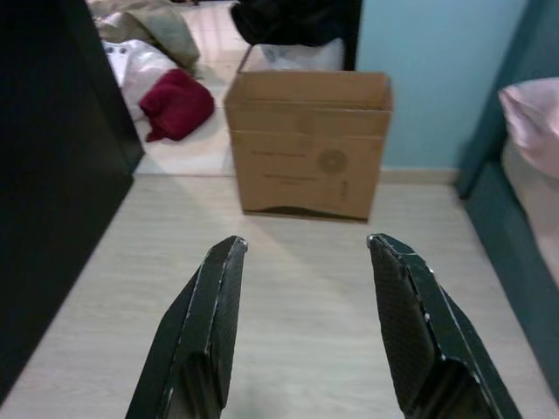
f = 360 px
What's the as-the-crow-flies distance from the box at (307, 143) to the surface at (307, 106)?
approx 98 mm
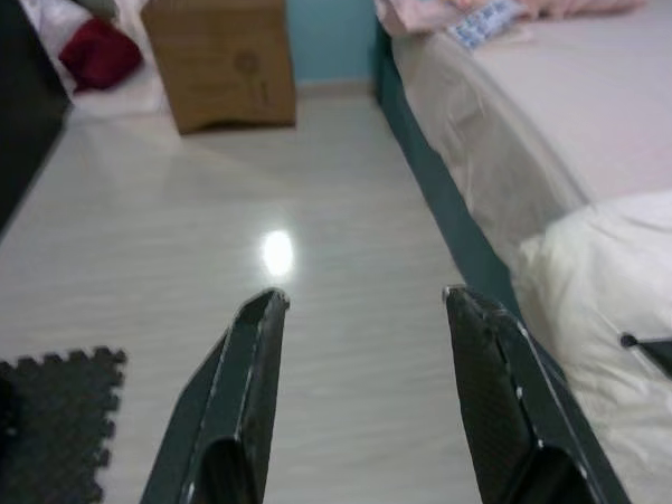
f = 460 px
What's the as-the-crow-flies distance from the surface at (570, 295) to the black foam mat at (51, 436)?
approx 893 mm
